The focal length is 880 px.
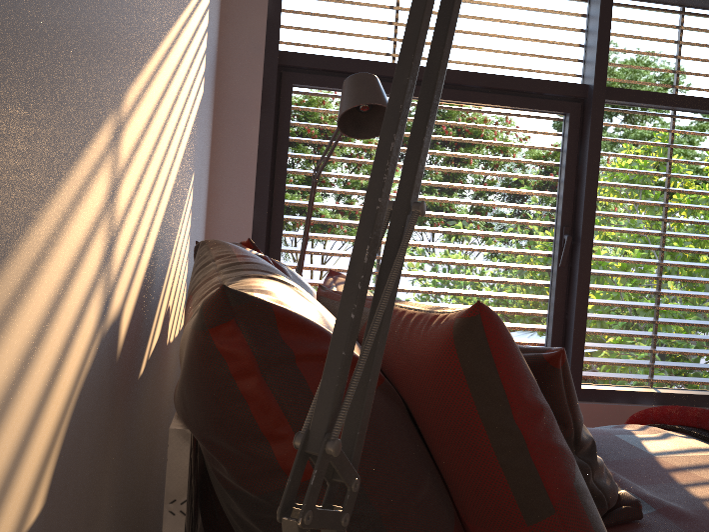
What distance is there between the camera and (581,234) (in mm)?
3979

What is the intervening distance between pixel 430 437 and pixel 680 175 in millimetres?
3248

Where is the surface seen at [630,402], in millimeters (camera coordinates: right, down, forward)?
(1276, 630, 4033)

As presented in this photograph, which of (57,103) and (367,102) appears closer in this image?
(57,103)

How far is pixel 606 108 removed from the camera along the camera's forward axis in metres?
4.11

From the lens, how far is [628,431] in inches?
107

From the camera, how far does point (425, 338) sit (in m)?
1.28

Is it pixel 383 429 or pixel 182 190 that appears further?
pixel 182 190

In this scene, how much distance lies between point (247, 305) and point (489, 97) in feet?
10.2

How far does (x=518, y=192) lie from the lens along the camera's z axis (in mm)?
4068

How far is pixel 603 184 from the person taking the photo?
4.12 metres

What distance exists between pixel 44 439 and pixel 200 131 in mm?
2125

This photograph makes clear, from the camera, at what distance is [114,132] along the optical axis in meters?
1.07

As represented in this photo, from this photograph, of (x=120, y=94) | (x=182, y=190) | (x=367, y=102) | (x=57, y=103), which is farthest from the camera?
(x=367, y=102)

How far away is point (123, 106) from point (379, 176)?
738mm

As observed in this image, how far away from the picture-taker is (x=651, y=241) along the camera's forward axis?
13.6 ft

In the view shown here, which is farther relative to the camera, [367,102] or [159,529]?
[367,102]

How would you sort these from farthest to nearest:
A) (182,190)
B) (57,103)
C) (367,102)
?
(367,102), (182,190), (57,103)

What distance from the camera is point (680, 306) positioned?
4.18 metres

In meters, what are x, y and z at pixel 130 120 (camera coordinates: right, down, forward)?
(-0.30, -0.19, 1.20)

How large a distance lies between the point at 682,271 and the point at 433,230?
1.23 metres

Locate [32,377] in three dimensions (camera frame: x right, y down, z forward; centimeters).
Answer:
(-26, 9, 73)

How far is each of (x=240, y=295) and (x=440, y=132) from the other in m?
3.07
